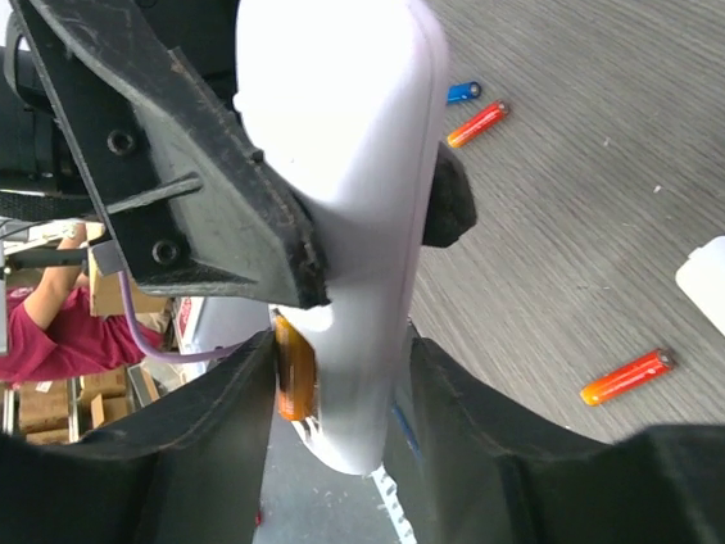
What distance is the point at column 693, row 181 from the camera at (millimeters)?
208
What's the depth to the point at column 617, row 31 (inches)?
9.2
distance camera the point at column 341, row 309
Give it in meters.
0.096
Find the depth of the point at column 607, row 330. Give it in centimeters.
24.0
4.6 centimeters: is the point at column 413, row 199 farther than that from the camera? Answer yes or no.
Yes
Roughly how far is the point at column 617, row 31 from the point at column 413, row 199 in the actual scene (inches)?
8.5
